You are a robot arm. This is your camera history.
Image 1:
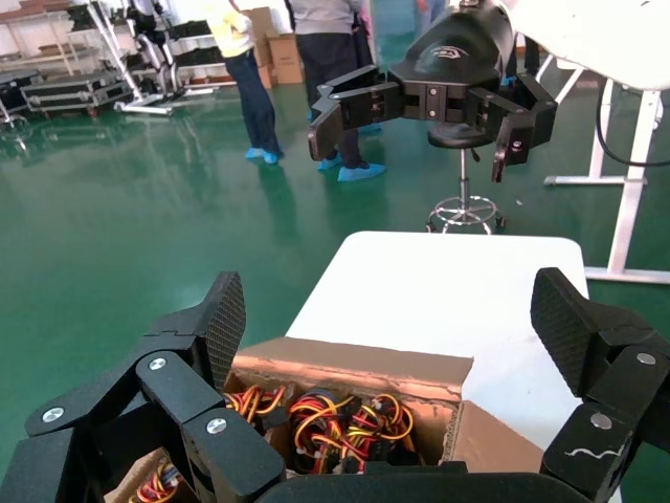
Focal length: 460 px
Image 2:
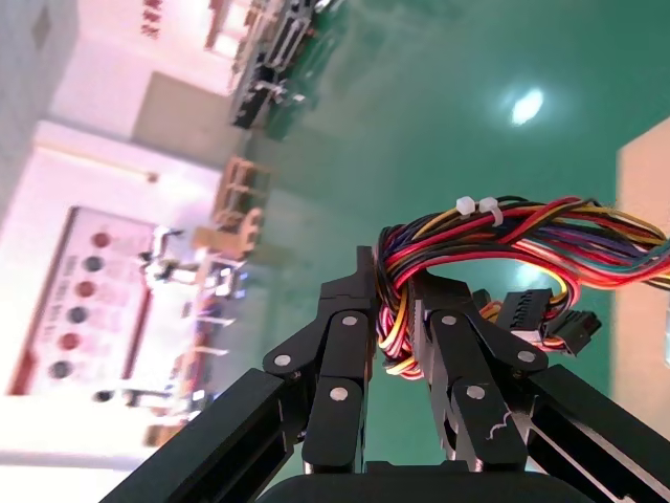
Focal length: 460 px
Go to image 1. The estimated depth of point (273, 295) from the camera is 7 feet.
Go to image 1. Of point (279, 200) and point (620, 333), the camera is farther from point (279, 200).
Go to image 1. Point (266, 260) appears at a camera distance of 8 feet.
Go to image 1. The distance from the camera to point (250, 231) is 8 feet.
